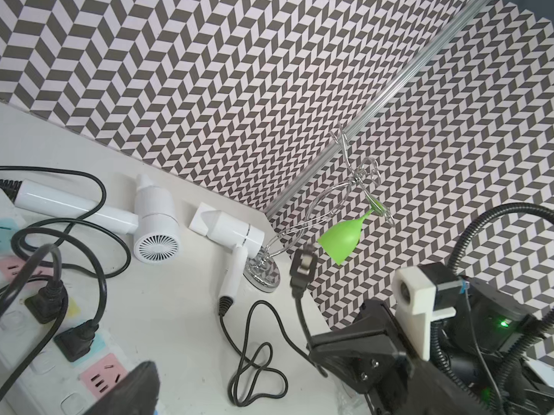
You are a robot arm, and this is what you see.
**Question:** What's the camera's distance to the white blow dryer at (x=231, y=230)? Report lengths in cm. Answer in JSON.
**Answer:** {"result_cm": 56.5}

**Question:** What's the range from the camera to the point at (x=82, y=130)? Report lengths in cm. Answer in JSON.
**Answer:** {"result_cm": 50.1}

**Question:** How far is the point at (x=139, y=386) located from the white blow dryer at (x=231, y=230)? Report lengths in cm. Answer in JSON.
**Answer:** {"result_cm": 49.2}

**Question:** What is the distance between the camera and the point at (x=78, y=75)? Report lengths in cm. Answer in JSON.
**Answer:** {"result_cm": 44.4}

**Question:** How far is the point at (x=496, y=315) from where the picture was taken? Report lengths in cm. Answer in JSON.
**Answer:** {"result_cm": 25.0}

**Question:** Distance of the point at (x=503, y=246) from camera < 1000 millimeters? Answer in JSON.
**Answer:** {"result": true}

